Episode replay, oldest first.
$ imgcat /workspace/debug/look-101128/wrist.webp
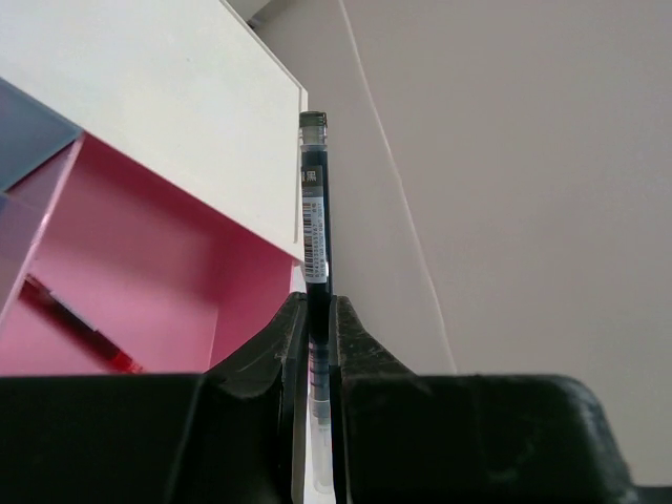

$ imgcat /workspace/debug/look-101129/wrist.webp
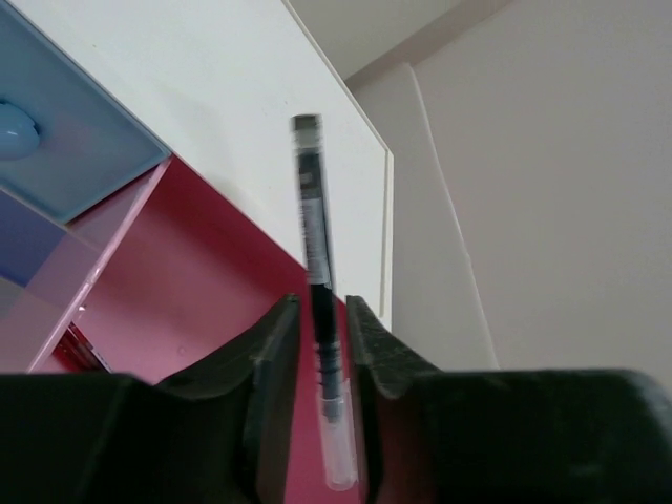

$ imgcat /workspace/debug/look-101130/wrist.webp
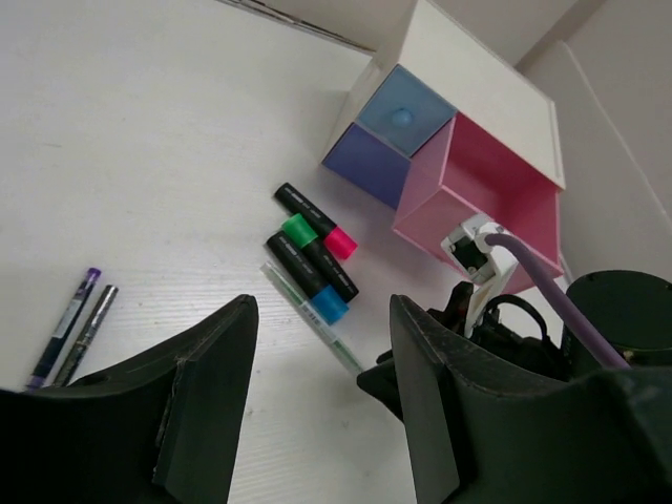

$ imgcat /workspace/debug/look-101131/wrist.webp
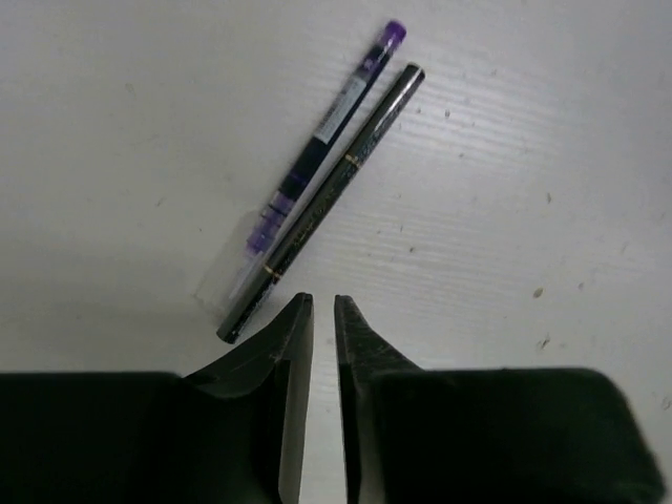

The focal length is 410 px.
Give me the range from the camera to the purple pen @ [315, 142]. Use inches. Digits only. 6.7
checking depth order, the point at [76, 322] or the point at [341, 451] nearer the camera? point at [76, 322]
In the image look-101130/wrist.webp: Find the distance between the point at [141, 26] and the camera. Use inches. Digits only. 17.8
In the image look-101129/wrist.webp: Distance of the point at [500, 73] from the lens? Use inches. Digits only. 21.1
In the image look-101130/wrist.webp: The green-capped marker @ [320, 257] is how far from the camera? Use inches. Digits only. 16.4
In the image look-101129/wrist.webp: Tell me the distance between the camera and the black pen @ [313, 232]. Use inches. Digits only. 5.7
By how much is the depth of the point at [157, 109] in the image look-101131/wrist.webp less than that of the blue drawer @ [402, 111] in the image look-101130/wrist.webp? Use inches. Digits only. 9.8
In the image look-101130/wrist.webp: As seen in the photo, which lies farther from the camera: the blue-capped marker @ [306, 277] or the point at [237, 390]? blue-capped marker @ [306, 277]
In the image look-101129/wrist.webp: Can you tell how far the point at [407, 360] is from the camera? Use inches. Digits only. 3.3
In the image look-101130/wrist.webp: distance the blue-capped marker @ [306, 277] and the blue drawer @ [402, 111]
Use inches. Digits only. 7.5
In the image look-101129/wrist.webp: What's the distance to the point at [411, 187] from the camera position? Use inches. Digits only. 23.2
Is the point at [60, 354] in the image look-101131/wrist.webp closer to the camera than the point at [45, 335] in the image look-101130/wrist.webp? Yes.
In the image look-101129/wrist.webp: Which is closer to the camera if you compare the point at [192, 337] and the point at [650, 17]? point at [192, 337]
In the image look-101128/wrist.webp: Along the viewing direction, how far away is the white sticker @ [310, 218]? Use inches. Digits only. 5.5
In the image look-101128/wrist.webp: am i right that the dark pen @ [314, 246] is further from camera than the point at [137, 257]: No.
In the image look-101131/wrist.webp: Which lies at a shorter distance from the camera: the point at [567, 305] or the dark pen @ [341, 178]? dark pen @ [341, 178]
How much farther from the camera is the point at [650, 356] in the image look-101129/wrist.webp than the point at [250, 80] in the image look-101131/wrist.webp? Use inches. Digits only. 10.0
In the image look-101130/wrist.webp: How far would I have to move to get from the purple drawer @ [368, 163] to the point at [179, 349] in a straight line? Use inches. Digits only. 16.2
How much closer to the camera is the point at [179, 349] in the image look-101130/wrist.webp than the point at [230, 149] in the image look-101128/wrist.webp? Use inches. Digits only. 6.3
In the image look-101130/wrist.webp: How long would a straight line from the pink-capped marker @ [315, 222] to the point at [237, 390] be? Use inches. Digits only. 12.9
